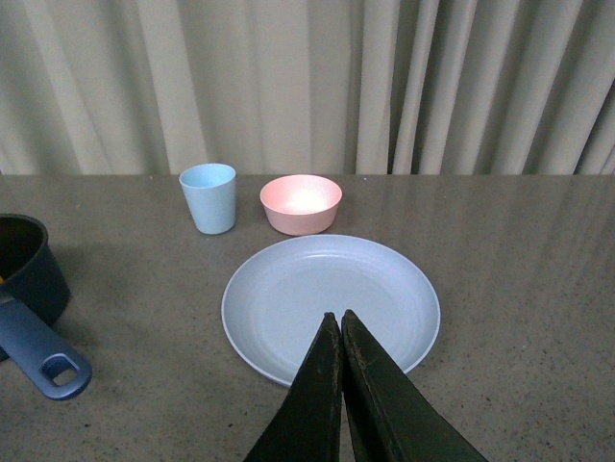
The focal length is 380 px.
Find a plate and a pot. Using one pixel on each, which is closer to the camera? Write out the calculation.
Plate: at (279, 295), depth ≈ 43.8 cm
Pot: at (35, 293), depth ≈ 38.4 cm
Compare the depths: 38.4 < 43.8
Answer: pot
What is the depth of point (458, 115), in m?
0.683
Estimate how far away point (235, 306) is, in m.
0.407
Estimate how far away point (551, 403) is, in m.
0.331
